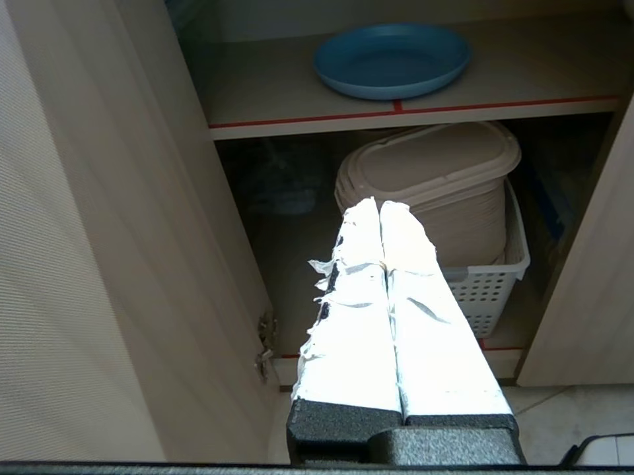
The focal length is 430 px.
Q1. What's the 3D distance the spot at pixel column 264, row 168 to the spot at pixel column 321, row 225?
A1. Around 23.8 centimeters, point to point.

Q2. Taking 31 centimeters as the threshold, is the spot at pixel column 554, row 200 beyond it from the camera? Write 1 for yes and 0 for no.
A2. 1

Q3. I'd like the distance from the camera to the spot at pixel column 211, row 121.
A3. About 52.4 centimeters from the camera.

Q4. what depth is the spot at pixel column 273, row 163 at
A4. The spot at pixel column 273, row 163 sits about 109.6 centimeters away.

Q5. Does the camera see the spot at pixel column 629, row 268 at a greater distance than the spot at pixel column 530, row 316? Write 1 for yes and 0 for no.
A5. 0

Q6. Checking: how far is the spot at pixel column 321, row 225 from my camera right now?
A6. I'd estimate 97.8 centimeters.

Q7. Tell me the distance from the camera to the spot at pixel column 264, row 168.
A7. Estimated at 109.9 centimeters.

